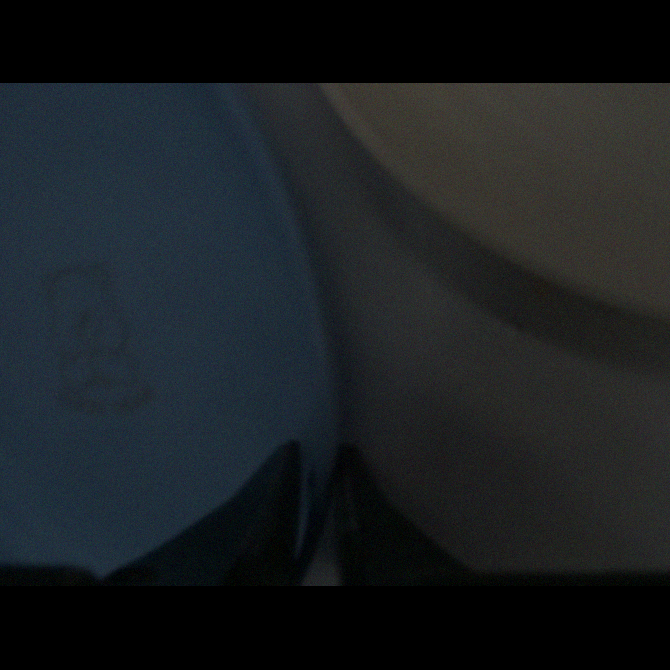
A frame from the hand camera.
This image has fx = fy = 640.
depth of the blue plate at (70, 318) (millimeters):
189
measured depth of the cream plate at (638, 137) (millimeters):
112
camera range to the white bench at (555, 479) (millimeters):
124
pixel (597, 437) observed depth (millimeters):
119
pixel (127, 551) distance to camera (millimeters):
188
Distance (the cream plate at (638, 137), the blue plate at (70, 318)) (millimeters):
154
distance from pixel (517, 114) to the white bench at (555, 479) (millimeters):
70
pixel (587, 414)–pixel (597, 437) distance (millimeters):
5
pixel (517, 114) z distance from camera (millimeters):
118
